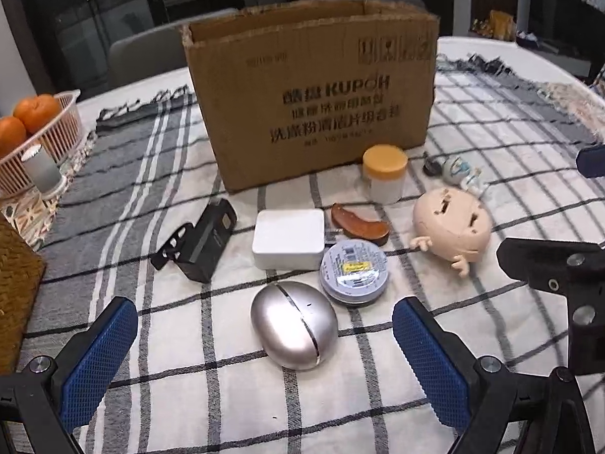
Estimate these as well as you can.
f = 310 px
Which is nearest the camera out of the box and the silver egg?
silver egg
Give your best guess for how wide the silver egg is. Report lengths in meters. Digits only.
0.049
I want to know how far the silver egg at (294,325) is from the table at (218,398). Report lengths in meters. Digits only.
0.071
